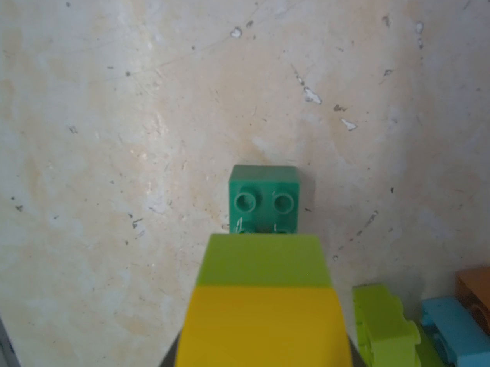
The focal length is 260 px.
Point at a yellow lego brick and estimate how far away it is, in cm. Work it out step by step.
Position in the image: (247, 326)
Edge pixels: (183, 326), (344, 326)
Size in the image = 344 - 183 = 161 px
Actual size ≈ 3.7 cm
Distance from the camera = focal length · actual size / size in the image = 260 · 3.7 / 161 = 6.0 cm
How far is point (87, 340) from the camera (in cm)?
16.4
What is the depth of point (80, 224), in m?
0.143
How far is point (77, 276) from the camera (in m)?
0.152
